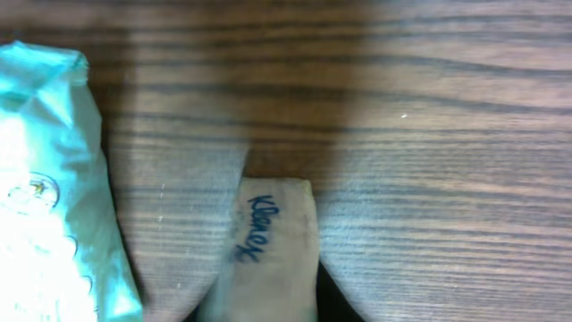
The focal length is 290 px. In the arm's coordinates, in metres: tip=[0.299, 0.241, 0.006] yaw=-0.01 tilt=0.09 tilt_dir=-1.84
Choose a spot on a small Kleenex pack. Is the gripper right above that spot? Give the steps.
Small Kleenex pack: pixel (273, 241)
Going straight down, the gripper lands at: (284, 238)
Gap right in the picture ≈ -0.002 m
Gap up in the picture ≈ 0.025 m
Picture right, in the arm's axes = (cos(yaw), sin(yaw)) = (cos(-0.01), sin(-0.01)) = (1.000, -0.010)
Picture up, in the arm's axes = (-sin(yaw), cos(yaw)) = (0.010, 1.000)
Move = gap right × picture right + gap up × picture up = -0.002 × (1.000, -0.010) + 0.025 × (0.010, 1.000) = (-0.002, 0.025) m
New position = tip + move = (0.299, 0.241) + (-0.002, 0.025) = (0.297, 0.266) m
Length of the move = √((-0.002)² + 0.025²) = 0.025 m
Lined up (within 0.02 m)? 0.025 ≥ 0.02, so no
